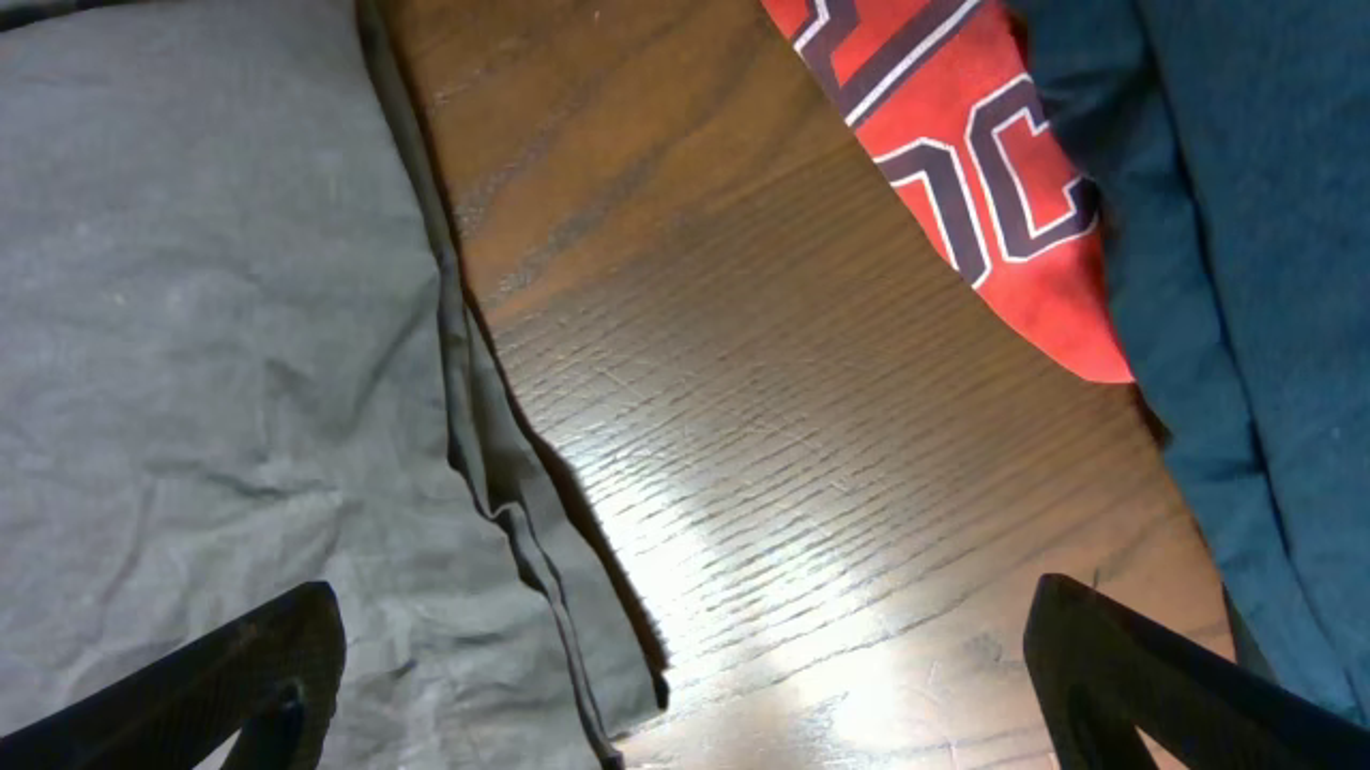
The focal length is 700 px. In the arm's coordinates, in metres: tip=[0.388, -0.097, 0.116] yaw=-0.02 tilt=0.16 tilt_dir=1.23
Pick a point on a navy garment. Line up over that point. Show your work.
Navy garment: at (1206, 95)
Where the gripper would land: (660, 382)
Error right in the image ≈ 0.123 m
Error up in the image ≈ 0.080 m
Image right, in the arm's axes = (cos(yaw), sin(yaw)) = (cos(-0.02), sin(-0.02)) = (1.000, -0.020)
Image up, in the arm's axes = (-sin(yaw), cos(yaw)) = (0.020, 1.000)
Move = error right × image right + error up × image up = 0.123 × (1.000, -0.020) + 0.080 × (0.020, 1.000) = (0.125, 0.078) m
Goal = tip + move = (0.388, -0.097) + (0.125, 0.078) = (0.513, -0.019) m
Distance to move = √(0.125² + 0.078²) = 0.147 m
Lined up to begin with (within 0.02 m)? 0.147 ≥ 0.02, so no
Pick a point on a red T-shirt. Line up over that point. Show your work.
Red T-shirt: at (915, 60)
Where the gripper would land: (660, 382)
Error right in the image ≈ 0.066 m
Error up in the image ≈ 0.091 m
Image right, in the arm's axes = (cos(yaw), sin(yaw)) = (cos(-0.02), sin(-0.02)) = (1.000, -0.020)
Image up, in the arm's axes = (-sin(yaw), cos(yaw)) = (0.020, 1.000)
Move = error right × image right + error up × image up = 0.066 × (1.000, -0.020) + 0.091 × (0.020, 1.000) = (0.068, 0.090) m
Goal = tip + move = (0.388, -0.097) + (0.068, 0.090) = (0.456, -0.007) m
Distance to move = √(0.068² + 0.090²) = 0.113 m
Lined up to begin with (within 0.02 m)? 0.113 ≥ 0.02, so no
